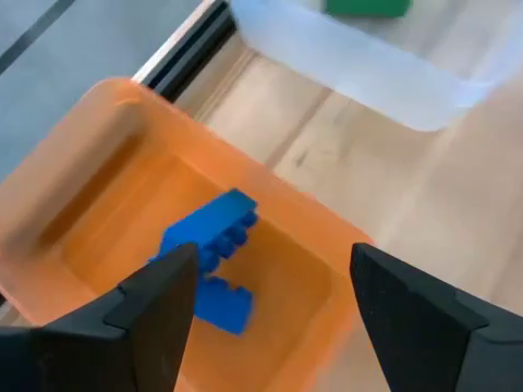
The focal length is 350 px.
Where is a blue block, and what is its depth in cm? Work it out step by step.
Location: (222, 303)
Edges: (213, 324), (230, 287)
Size in pixels = sqrt((230 - 213)^2 + (324 - 287)^2) = 41 px
True size ≈ 2.1 cm
Distance from the camera = focal length * true size / size in pixels = 350 * 2.1 / 41 = 17.9 cm
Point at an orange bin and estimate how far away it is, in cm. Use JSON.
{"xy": [131, 164], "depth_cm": 25.4}
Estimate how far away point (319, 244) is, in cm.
21.9
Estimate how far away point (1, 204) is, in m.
0.20
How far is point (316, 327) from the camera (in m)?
0.21
